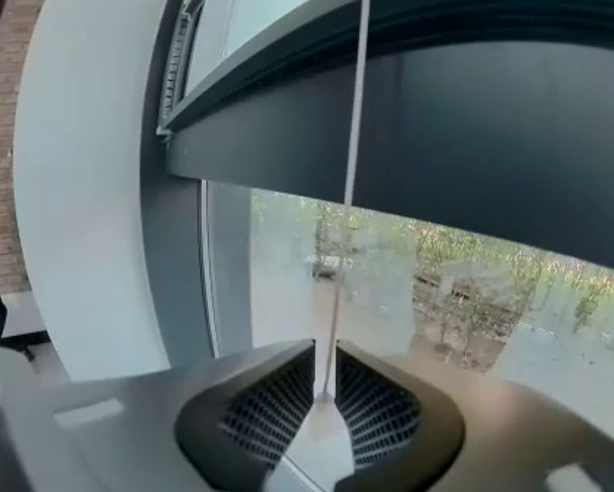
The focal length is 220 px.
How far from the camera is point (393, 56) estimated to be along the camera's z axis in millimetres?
60

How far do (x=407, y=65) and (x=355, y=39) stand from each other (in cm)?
2.6

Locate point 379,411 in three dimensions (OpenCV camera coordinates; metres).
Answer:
(0.027, 0.065, 0.073)

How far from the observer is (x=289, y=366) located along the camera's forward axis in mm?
87

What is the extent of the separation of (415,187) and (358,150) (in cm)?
2.8

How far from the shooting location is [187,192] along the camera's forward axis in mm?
386

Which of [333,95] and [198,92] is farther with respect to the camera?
[198,92]

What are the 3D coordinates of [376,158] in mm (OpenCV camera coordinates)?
(26, -33, 77)

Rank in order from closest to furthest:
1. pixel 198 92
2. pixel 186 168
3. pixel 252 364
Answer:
pixel 252 364
pixel 198 92
pixel 186 168

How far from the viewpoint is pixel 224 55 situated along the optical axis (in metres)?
0.304

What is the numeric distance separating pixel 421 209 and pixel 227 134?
0.522 feet

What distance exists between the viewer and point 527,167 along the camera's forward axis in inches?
1.64

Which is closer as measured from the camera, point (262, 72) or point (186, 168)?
point (262, 72)

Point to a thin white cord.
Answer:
[358,83]

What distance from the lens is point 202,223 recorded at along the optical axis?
1.364ft

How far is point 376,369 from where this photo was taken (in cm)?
7.6

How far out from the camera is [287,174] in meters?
0.118

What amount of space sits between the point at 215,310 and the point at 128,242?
22.3 centimetres
